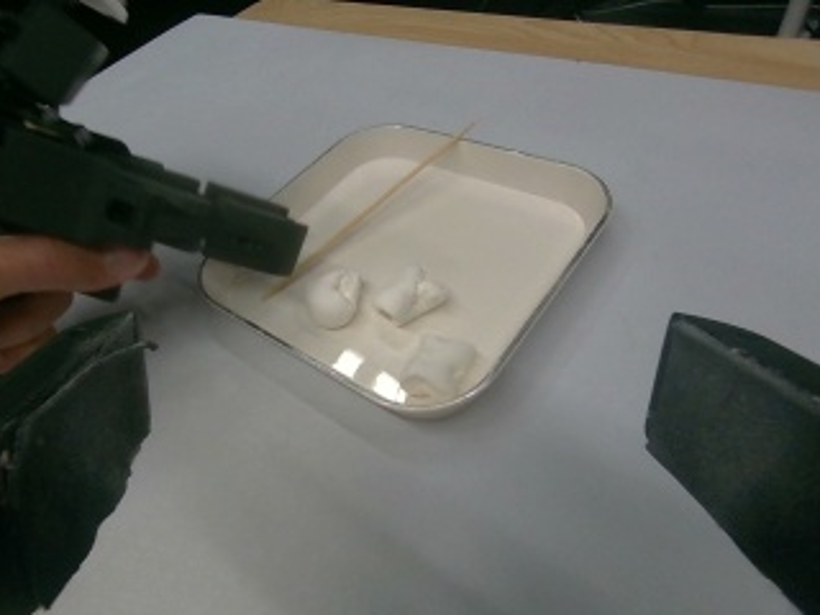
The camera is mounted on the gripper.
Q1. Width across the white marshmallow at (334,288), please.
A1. approximately 2 centimeters

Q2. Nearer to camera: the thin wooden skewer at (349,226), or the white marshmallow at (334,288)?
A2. the white marshmallow

